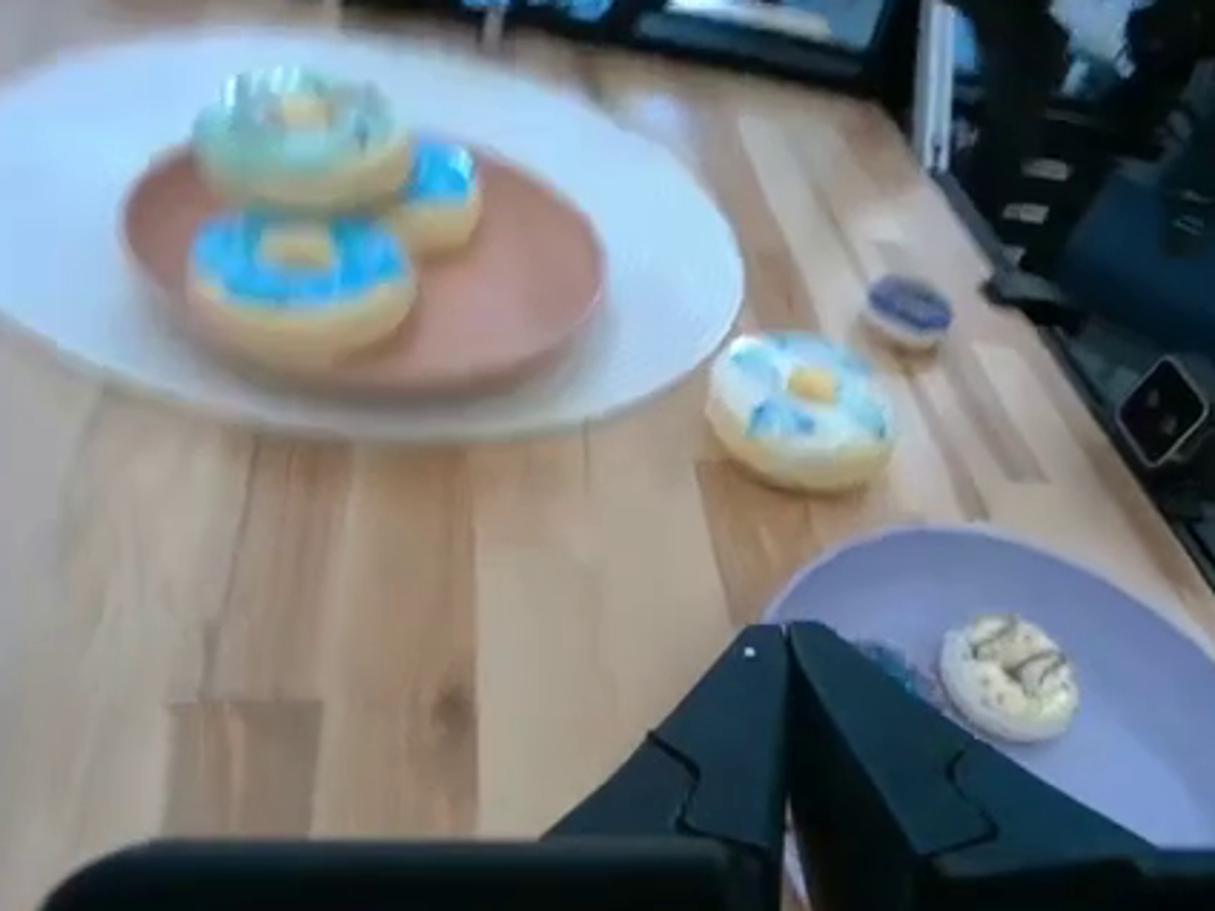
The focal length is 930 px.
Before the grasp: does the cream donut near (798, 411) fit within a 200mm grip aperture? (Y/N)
Y
